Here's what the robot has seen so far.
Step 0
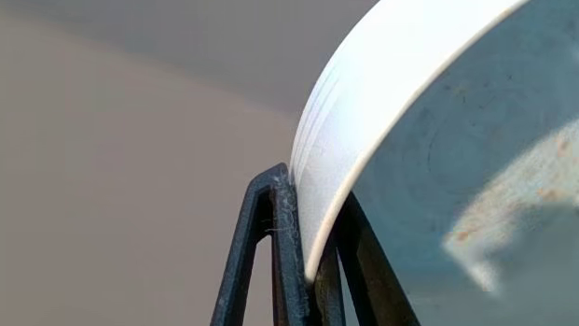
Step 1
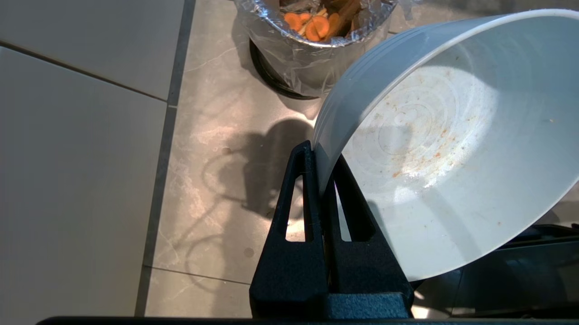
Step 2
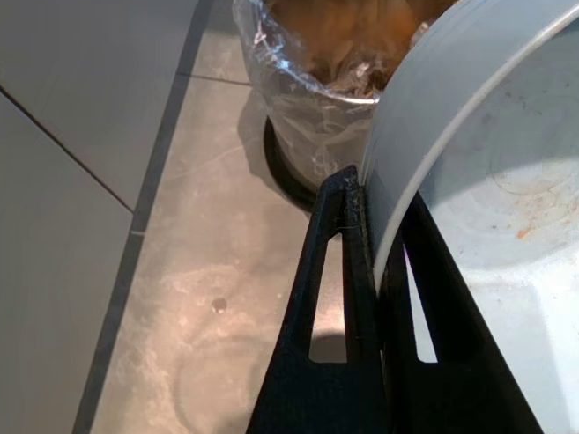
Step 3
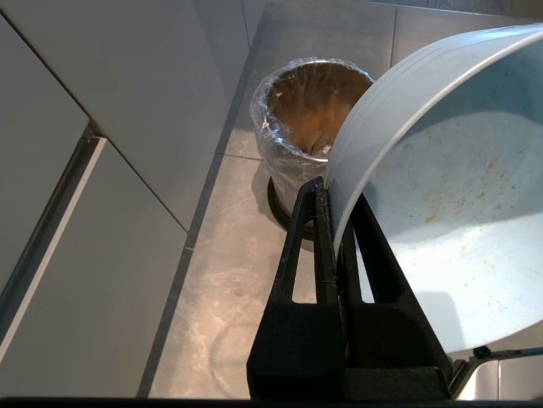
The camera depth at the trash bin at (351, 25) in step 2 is 66.4 centimetres.
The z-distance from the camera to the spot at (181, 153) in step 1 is 63.4 centimetres.
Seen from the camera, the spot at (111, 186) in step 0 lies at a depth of 24.6 centimetres.
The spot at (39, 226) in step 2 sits 46.9 centimetres from the camera.
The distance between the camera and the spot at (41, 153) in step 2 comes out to 45.2 centimetres.
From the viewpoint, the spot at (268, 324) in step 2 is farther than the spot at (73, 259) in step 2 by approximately 19.5 centimetres.
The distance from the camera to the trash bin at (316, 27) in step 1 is 59.5 centimetres.
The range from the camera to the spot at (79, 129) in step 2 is 50.6 centimetres.
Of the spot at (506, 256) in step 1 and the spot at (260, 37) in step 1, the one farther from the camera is the spot at (506, 256) in step 1.
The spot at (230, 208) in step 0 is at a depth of 31.8 centimetres.
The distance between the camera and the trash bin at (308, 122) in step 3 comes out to 72.3 centimetres.
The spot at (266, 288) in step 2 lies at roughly 74.2 centimetres from the camera.
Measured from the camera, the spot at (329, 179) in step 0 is 9.9 centimetres away.
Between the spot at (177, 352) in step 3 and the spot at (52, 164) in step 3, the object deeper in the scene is the spot at (177, 352) in step 3.
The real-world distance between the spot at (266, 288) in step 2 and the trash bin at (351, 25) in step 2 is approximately 34.2 centimetres.
